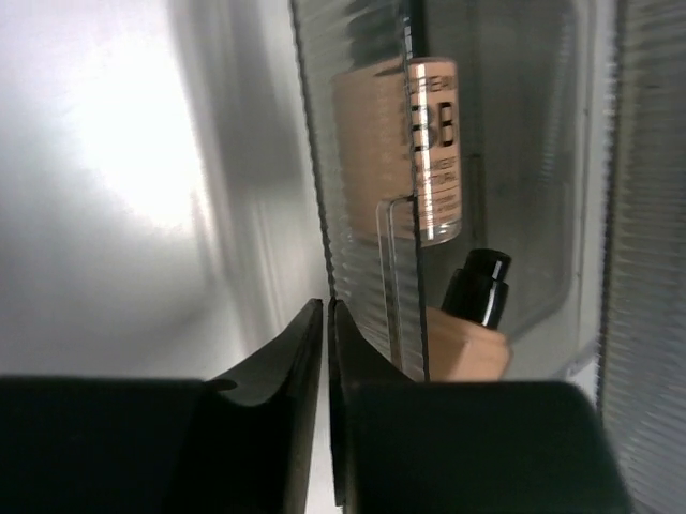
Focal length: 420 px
### Please report the distance between the lens and the point at (566,156). I need it in cm. A rough figure will do.
32 centimetres

### So how far away from us is the point at (287,273) in this picture? I need it in cm. A rough figure will do.
20 centimetres

### Looking at this photo, what's the depth of the point at (61,114)? I need it in cm. A rough figure will do.
14 centimetres

### Tell me the distance between the camera and the point at (139,243). I need it in cm. A rough figure will do.
16 centimetres

### How far away from the viewer does the point at (160,342) sit? I need it in cm. A rough figure will do.
18 centimetres

